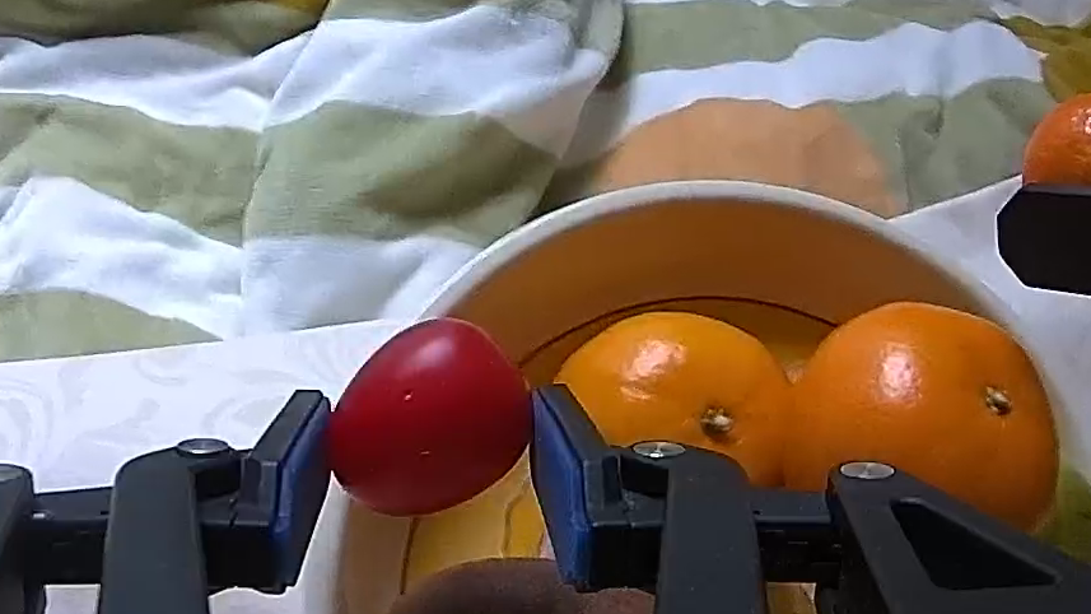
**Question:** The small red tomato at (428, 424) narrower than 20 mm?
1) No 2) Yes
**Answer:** 1

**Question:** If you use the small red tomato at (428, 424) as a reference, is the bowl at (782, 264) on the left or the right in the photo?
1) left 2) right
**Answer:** 2

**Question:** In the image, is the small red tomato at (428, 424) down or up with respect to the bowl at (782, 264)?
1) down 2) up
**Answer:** 1

